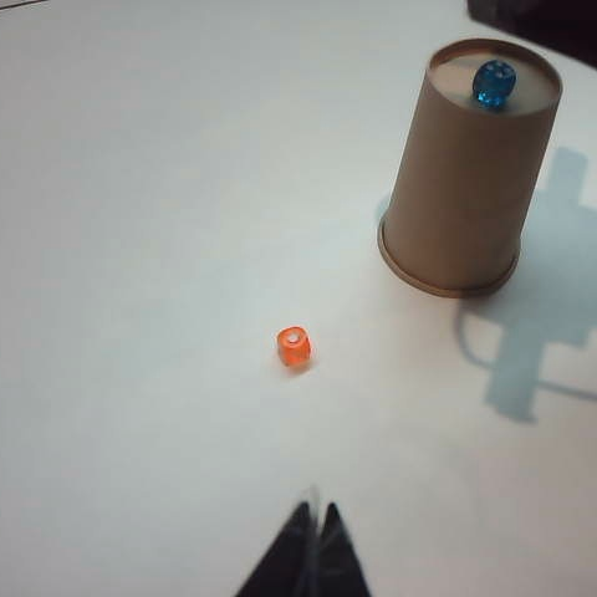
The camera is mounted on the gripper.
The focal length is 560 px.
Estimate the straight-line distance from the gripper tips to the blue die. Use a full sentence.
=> The separation between the fingertips and the blue die measures 0.169 metres.
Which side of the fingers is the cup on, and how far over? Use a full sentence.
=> Taken left-right from the claw, the cup is located 0.045 metres right.
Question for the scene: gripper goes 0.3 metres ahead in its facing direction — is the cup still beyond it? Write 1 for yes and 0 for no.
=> 0
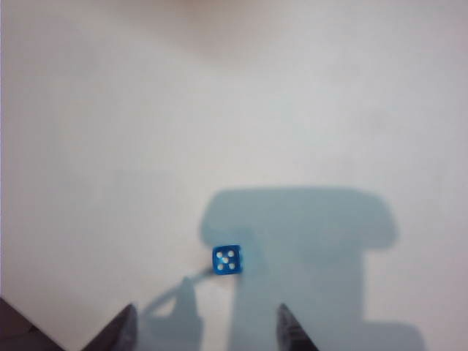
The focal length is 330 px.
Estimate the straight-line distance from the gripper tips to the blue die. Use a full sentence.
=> The separation between the fingertips and the blue die measures 0.041 metres.
